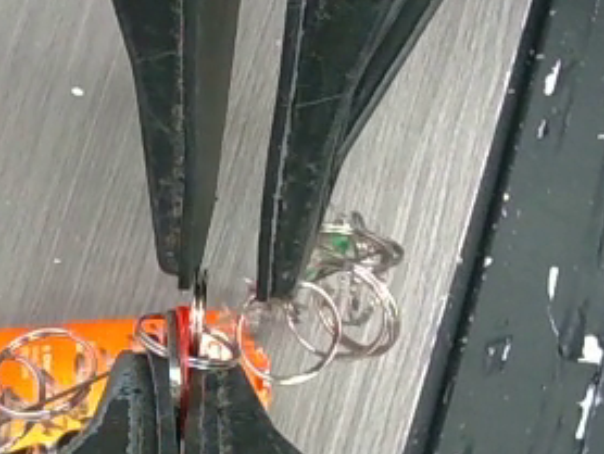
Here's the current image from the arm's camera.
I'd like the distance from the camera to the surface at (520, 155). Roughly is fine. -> Maybe 16 inches.
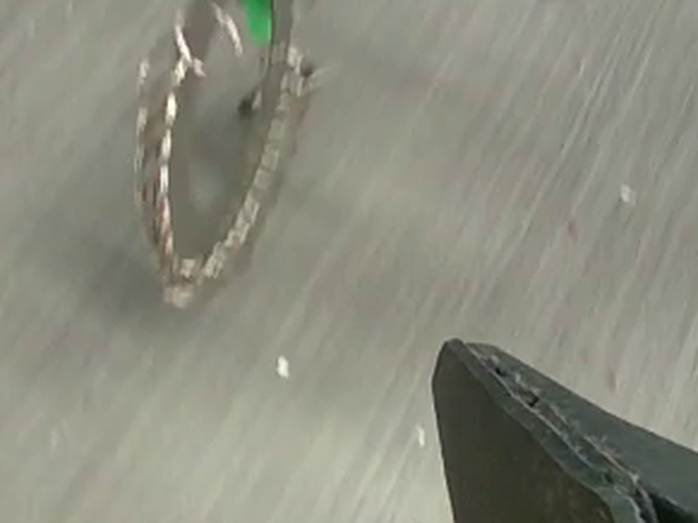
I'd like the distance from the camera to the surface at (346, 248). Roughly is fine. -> Maybe 16 inches.
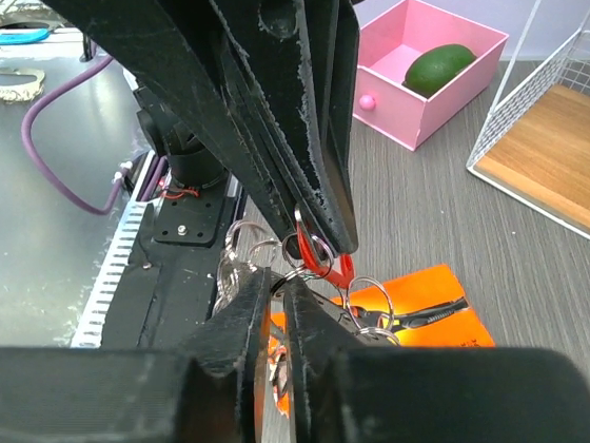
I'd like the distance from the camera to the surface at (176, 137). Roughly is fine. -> Maybe 15 inches.
